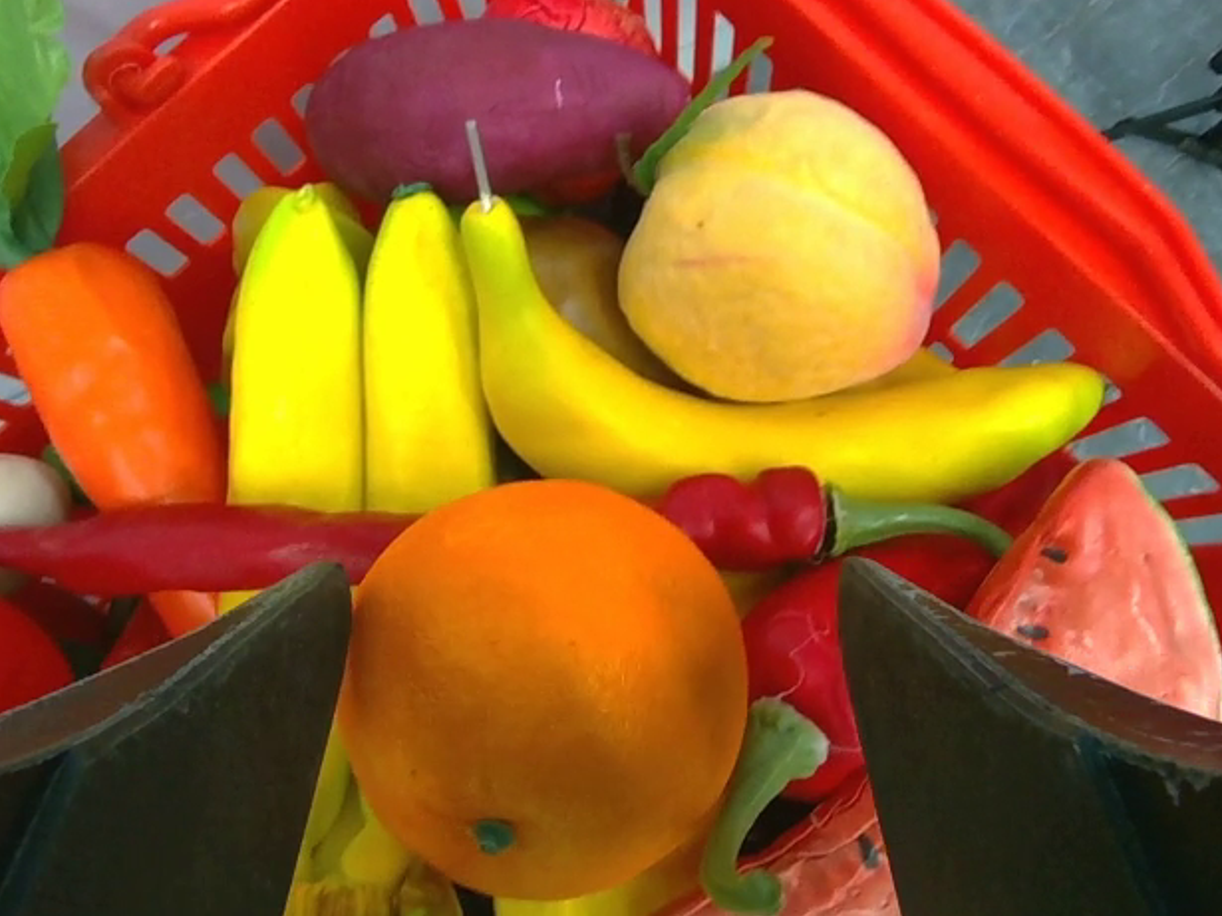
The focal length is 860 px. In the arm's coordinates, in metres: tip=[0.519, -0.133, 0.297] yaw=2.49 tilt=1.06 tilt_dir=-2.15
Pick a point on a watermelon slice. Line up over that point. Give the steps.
Watermelon slice: at (1087, 593)
Spot straight below the gripper: (590, 572)
Error right in the picture ≈ 0.099 m
Error up in the picture ≈ -0.003 m
Picture right, in the arm's axes = (cos(yaw), sin(yaw)) = (cos(2.49), sin(2.49)) = (-0.795, 0.606)
Picture up, in the arm's axes = (-sin(yaw), cos(yaw)) = (-0.606, -0.795)
Move = error right × picture right + error up × picture up = 0.099 × (-0.795, 0.606) + (-0.003) × (-0.606, -0.795) = (-0.077, 0.062) m
New position = tip + move = (0.519, -0.133) + (-0.077, 0.062) = (0.442, -0.071) m
Distance to move = √((-0.077)² + 0.062²) = 0.099 m
Lined up before moving (within 0.02 m)? 0.099 ≥ 0.02, so no
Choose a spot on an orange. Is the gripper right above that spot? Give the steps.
Orange: at (543, 702)
Spot straight below the gripper: (590, 572)
Error right in the picture ≈ -0.005 m
Error up in the picture ≈ -0.020 m
Picture right, in the arm's axes = (cos(yaw), sin(yaw)) = (cos(2.49), sin(2.49)) = (-0.795, 0.606)
Picture up, in the arm's axes = (-sin(yaw), cos(yaw)) = (-0.606, -0.795)
Move = error right × picture right + error up × picture up = -0.005 × (-0.795, 0.606) + (-0.020) × (-0.606, -0.795) = (0.016, 0.013) m
New position = tip + move = (0.519, -0.133) + (0.016, 0.013) = (0.535, -0.120) m
Distance to move = √(0.016² + 0.013²) = 0.021 m
Lined up (within 0.02 m)? 0.021 ≥ 0.02, so no
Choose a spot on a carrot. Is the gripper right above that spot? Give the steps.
Carrot: at (88, 318)
Spot straight below the gripper: (590, 572)
Error right in the picture ≈ -0.134 m
Error up in the picture ≈ 0.068 m
Picture right, in the arm's axes = (cos(yaw), sin(yaw)) = (cos(2.49), sin(2.49)) = (-0.795, 0.606)
Picture up, in the arm's axes = (-sin(yaw), cos(yaw)) = (-0.606, -0.795)
Move = error right × picture right + error up × picture up = -0.134 × (-0.795, 0.606) + 0.068 × (-0.606, -0.795) = (0.065, -0.135) m
New position = tip + move = (0.519, -0.133) + (0.065, -0.135) = (0.584, -0.268) m
Distance to move = √(0.065² + (-0.135)²) = 0.150 m
Lined up (within 0.02 m)? 0.150 ≥ 0.02, so no
